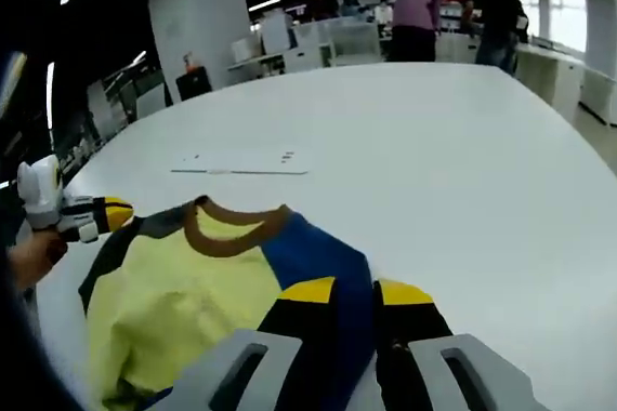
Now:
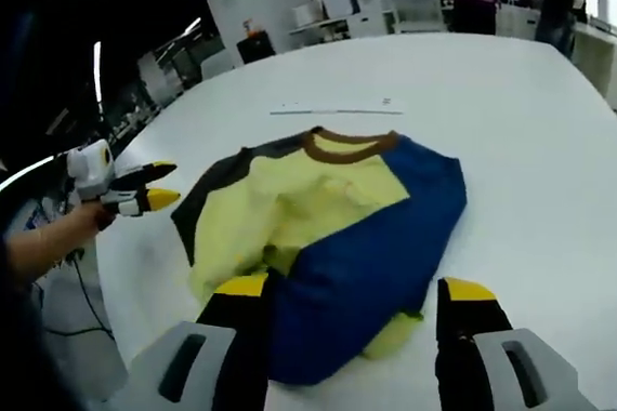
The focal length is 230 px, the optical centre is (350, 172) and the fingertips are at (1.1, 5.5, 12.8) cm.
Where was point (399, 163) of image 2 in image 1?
[283, 259]
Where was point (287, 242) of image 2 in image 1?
[143, 381]
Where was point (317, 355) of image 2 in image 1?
out of view
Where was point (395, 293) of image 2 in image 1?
out of view
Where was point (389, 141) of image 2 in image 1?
[276, 221]
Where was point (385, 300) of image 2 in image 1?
out of view
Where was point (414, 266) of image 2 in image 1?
out of view
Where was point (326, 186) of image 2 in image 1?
[177, 307]
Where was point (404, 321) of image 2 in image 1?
out of view
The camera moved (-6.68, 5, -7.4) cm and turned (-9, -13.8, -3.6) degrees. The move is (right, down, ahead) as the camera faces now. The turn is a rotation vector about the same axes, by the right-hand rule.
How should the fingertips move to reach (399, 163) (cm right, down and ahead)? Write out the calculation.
Match in image 1: (283, 259)
Lens distortion: too large to triangulate
Depth by eye: about 25.3 cm
Right of the camera: about 5.6 cm
Down from the camera: about -1.0 cm
Offset = (right, down, depth) - fingertips = (5.6, -1.0, 25.3) - (1.1, 5.5, 12.8) = (4.5, -6.5, 12.5) cm
Would closing now pinch that exact spot? no
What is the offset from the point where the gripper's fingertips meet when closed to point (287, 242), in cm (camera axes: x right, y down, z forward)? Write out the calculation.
Match in image 1: (143, 381)
Lens distortion: too large to triangulate
Depth by eye: about 16.8 cm
Right of the camera: about -4.9 cm
Down from the camera: about 5.4 cm
Offset = (right, down, depth) - fingertips = (-4.9, 5.4, 16.8) - (1.1, 5.5, 12.8) = (-6.0, -0.1, 4.0) cm
Would closing now pinch that exact spot? no
